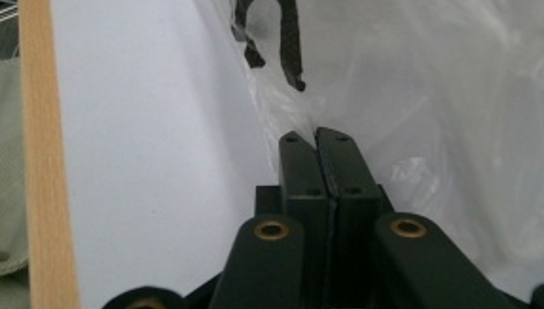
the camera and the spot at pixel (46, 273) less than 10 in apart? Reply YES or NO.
YES
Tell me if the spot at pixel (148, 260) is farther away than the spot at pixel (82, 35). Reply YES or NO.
NO
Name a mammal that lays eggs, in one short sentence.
The echidna is a mammal that lays eggs.
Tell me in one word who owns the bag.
Unknown
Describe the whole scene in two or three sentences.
A black gripper with brass-coloured rings at its joints reaches in from the bottom of the view. Ahead of it, a crinkled see-through plastic bag with a black printed mark lies on a white surface. The surface has a light wood-coloured edge on the left, with some greyish-green material beyond it.
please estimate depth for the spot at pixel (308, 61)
I'd say 5.0 in.
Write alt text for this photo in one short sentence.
A black gripper points at a clear plastic bag on a white tabletop.
